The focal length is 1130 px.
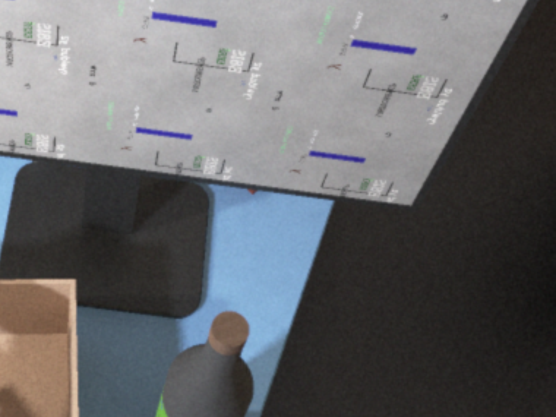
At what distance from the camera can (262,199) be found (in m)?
1.297

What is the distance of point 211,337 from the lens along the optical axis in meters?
0.875

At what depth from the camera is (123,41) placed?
935 millimetres

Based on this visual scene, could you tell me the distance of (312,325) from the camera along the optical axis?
2070 mm

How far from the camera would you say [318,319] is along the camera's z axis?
6.818ft

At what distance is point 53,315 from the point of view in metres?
1.123

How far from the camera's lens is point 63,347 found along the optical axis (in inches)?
45.53
